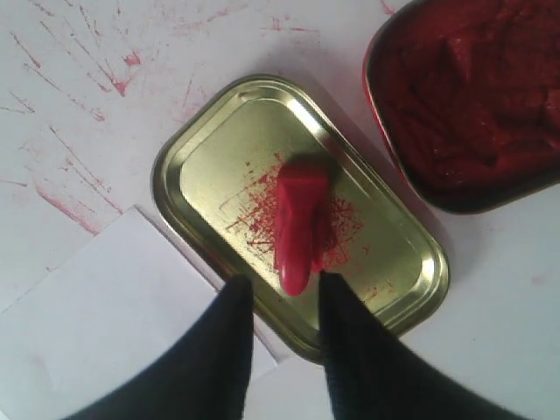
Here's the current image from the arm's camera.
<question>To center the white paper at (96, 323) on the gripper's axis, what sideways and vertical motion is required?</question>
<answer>96 millimeters left, 72 millimeters down.</answer>
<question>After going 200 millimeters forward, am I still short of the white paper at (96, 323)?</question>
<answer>No.</answer>
